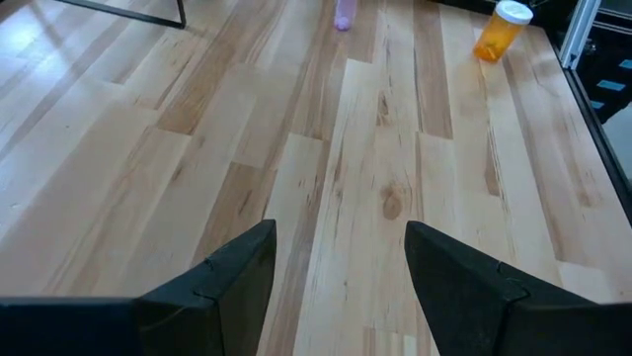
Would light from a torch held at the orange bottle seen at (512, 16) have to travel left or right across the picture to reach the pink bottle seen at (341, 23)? left
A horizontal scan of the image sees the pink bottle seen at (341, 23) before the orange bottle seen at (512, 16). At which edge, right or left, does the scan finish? right
